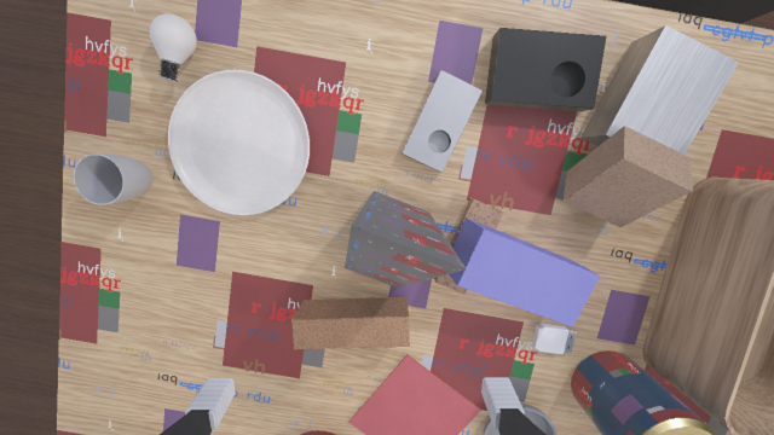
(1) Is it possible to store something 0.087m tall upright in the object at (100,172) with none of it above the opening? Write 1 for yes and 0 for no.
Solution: 0
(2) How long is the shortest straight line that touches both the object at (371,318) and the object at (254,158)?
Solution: 0.103m.
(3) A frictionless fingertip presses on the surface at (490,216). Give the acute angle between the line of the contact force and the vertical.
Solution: 0°.
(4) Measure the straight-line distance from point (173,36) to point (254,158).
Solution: 0.122m.
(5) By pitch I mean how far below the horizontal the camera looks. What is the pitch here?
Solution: 81°.
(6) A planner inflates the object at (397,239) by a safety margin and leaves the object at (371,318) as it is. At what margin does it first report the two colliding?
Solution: 0.010m.
